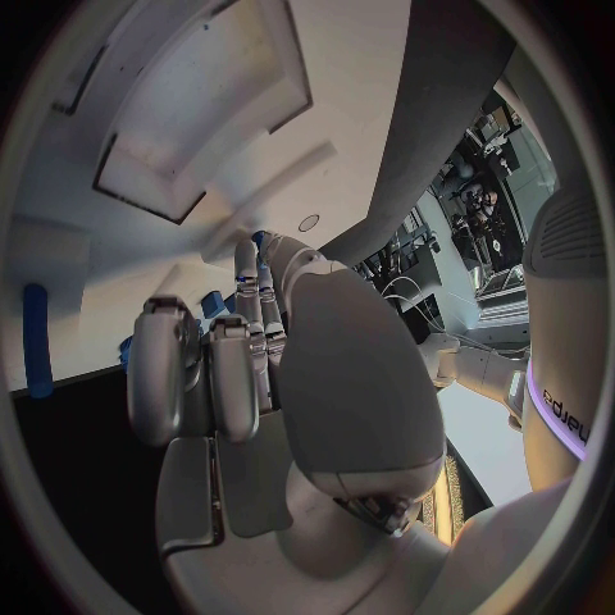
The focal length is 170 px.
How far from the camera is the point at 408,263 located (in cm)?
129.6

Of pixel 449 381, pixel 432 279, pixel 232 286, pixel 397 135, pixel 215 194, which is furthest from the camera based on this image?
pixel 432 279

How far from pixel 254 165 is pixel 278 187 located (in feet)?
0.070

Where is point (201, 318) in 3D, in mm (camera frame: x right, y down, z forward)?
(-130, 11, 201)

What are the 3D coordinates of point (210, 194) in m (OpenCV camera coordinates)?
(-0.049, -0.048, 0.077)

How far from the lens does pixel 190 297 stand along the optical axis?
14.7cm

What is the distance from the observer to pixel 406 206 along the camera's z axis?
296 millimetres

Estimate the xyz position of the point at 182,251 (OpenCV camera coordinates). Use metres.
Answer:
(-0.082, -0.031, 0.099)

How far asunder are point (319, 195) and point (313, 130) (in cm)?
5.1

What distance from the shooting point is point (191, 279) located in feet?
0.419

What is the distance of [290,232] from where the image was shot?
5.97 inches

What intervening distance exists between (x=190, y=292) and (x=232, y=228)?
0.243ft

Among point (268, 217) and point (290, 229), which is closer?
point (268, 217)

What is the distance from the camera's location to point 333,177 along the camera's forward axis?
0.374 feet

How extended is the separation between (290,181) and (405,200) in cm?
27.1

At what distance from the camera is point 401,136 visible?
0.348ft

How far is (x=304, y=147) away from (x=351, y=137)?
0.035 meters

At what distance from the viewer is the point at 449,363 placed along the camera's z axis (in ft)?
1.151

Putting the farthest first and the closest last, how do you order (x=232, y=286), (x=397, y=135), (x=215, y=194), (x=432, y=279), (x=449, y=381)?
(x=432, y=279), (x=449, y=381), (x=232, y=286), (x=397, y=135), (x=215, y=194)

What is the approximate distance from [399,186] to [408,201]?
0.100 meters

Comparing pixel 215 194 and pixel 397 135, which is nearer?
pixel 215 194

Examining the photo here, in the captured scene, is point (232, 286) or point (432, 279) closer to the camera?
point (232, 286)

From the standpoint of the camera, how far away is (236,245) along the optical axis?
12.4 cm
